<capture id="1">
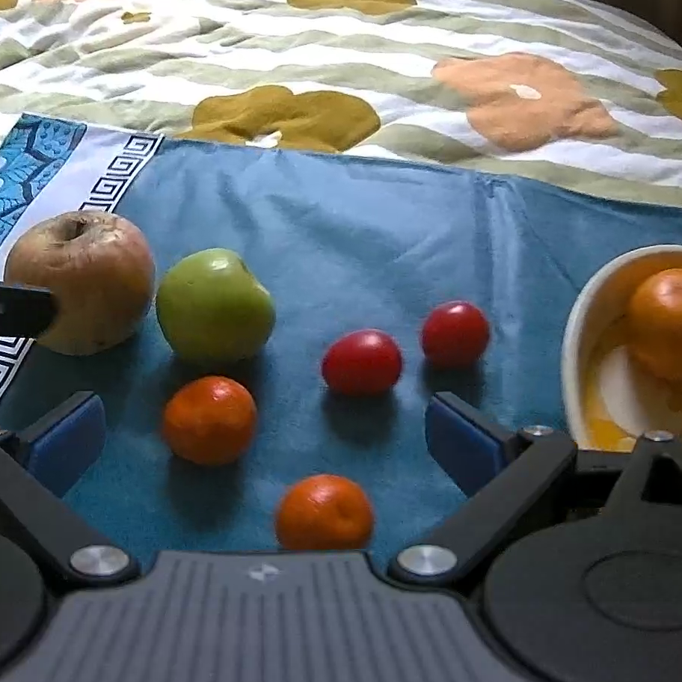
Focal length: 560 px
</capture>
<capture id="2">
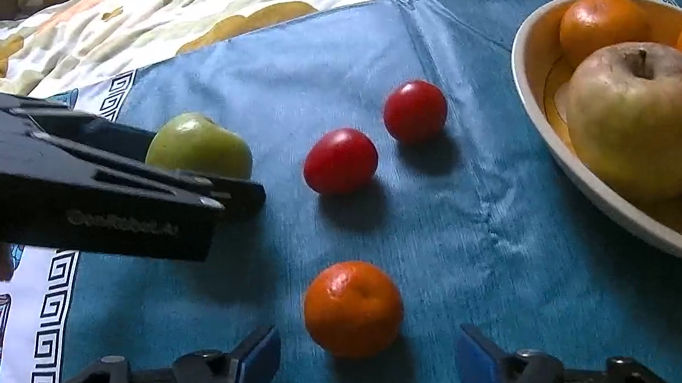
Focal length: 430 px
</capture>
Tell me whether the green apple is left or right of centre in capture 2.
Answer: Left
